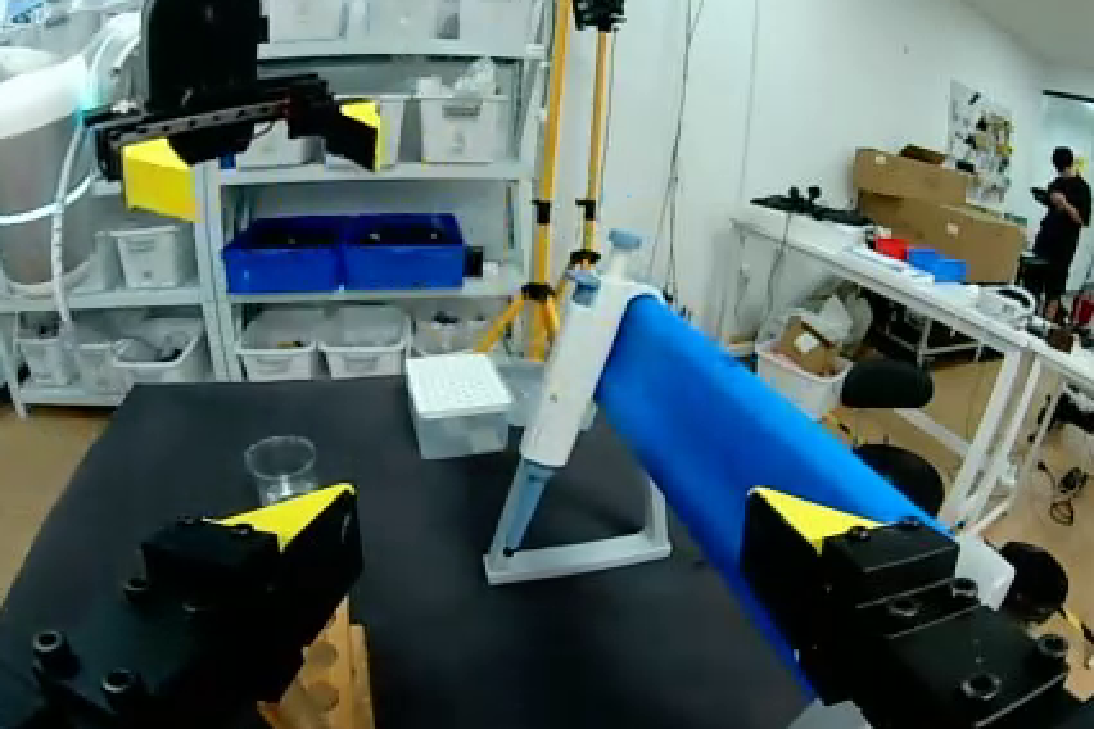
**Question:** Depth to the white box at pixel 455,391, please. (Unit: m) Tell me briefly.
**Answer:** Depth: 0.591 m.

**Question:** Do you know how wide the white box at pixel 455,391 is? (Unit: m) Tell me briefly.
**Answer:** Approximately 0.106 m.

